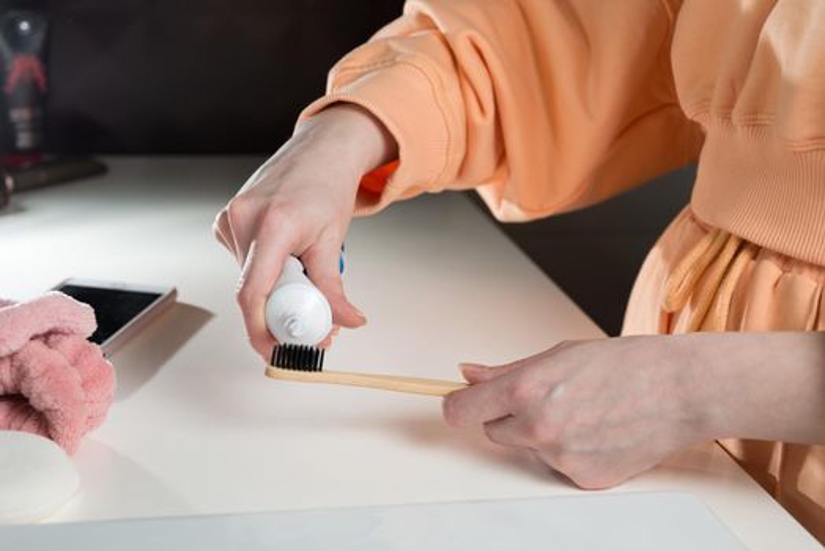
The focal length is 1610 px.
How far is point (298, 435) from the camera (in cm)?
86.3
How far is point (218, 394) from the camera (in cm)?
91.6
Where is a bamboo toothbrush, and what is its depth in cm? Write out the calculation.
Location: (348, 378)
Edges: (268, 366), (463, 388)
Size in pixels = sqrt((463 - 268)^2 + (388 - 366)^2) = 196 px
Real size ≈ 10.2 cm
Depth = focal length * real size / size in pixels = 1610 * 10.2 / 196 = 83.8 cm
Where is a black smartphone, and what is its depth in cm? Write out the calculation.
Location: (118, 307)
Edges: (54, 288), (169, 306)
Size in pixels = sqrt((169 - 54)^2 + (306 - 288)^2) = 116 px
Real size ≈ 7.4 cm
Depth = focal length * real size / size in pixels = 1610 * 7.4 / 116 = 102.7 cm
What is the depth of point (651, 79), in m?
1.072
